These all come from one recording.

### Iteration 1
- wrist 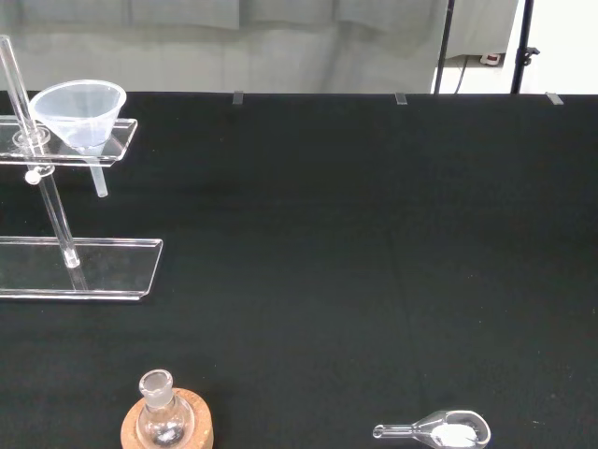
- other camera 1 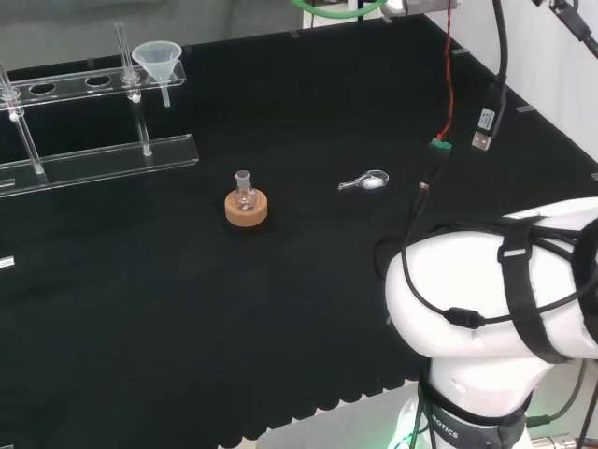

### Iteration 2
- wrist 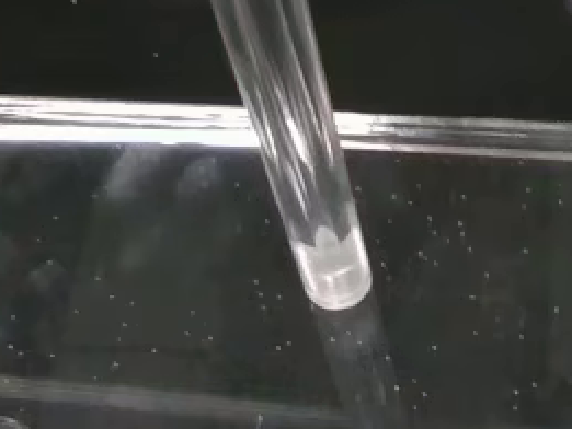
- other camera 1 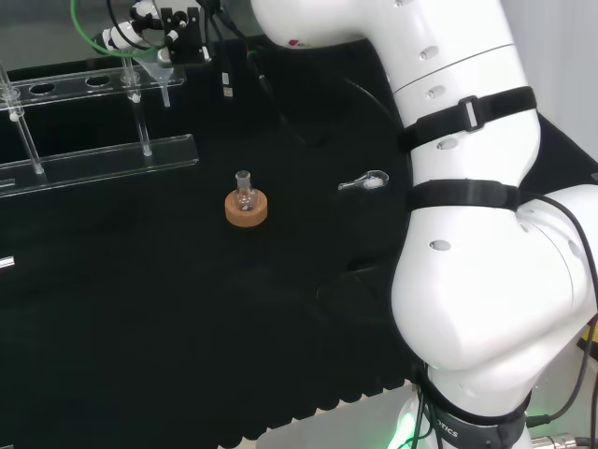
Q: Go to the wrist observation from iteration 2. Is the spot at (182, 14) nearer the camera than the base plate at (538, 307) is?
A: No
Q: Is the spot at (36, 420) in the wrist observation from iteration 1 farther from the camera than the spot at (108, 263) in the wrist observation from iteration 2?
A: Yes
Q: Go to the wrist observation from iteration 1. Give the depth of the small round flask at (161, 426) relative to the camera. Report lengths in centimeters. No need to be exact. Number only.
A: 48
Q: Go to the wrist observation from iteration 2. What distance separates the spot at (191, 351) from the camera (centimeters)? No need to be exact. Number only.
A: 32
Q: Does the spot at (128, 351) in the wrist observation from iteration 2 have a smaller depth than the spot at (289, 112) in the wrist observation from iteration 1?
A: Yes
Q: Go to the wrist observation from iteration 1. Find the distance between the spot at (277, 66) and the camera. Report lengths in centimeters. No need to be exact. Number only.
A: 135
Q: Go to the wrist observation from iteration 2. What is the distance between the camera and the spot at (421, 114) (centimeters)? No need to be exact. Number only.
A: 34
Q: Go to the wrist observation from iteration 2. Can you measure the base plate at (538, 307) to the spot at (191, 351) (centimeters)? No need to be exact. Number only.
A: 8
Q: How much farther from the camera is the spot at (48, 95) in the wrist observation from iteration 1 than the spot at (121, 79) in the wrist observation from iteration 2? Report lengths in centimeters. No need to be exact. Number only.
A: 20
